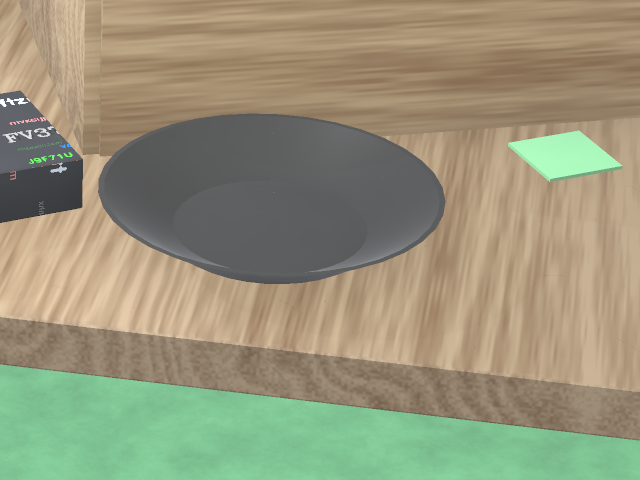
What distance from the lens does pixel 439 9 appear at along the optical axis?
1.384 m

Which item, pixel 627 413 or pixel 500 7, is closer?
pixel 627 413

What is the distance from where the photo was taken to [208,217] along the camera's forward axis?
1309 mm

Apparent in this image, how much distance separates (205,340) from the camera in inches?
47.75

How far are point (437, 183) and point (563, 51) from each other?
0.493 feet

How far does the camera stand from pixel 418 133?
1418mm

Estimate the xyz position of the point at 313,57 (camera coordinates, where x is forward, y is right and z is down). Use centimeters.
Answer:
(137.7, -0.4, -9.9)

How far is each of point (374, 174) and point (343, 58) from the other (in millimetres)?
78

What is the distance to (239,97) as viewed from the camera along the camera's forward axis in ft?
4.516

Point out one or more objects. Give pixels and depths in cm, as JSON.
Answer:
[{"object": "plate", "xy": [271, 196], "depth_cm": 133.3}]

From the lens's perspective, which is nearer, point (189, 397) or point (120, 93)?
point (120, 93)

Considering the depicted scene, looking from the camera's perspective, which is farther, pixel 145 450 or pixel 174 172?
pixel 145 450

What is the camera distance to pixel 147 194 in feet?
4.303

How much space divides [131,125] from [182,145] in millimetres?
36

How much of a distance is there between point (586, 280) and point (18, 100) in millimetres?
320

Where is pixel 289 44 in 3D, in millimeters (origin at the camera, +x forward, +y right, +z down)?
(1369, -16, -105)

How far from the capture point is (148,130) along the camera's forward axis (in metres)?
1.371

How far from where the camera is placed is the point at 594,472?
2813mm
